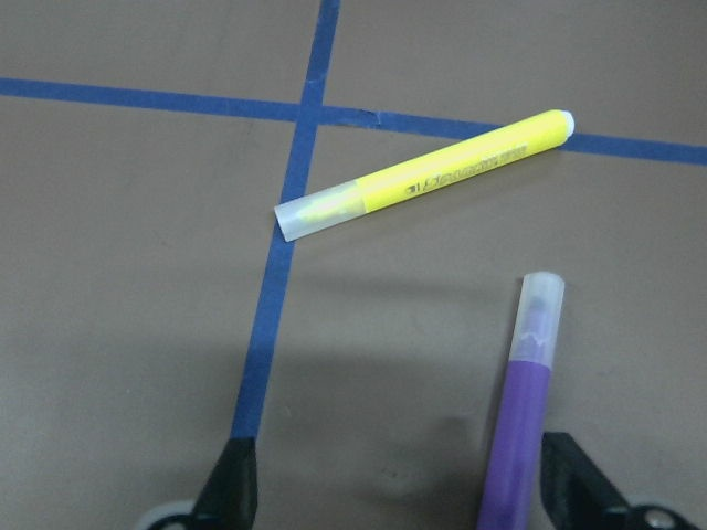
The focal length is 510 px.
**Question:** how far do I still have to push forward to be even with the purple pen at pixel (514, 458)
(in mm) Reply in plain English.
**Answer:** Roughly 15 millimetres.

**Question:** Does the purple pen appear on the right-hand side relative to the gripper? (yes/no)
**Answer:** yes

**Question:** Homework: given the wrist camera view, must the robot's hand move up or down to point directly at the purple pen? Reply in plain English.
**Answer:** Head down to aim at the purple pen.

